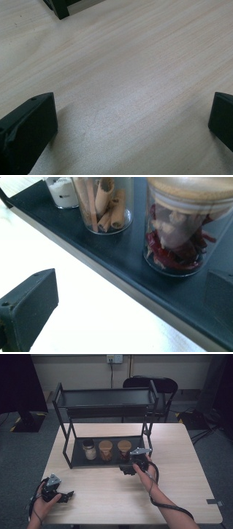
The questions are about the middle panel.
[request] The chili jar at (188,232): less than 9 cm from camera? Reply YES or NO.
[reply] NO
